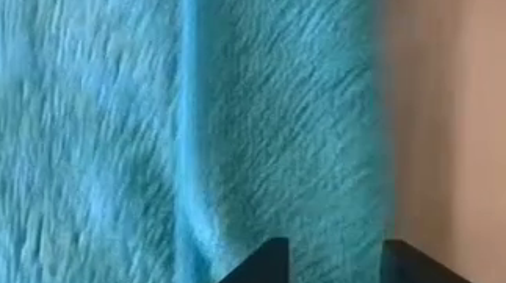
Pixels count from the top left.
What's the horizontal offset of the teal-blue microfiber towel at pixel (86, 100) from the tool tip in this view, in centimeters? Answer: left: 6 centimeters
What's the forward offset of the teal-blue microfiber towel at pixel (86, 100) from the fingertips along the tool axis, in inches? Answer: 1 inch
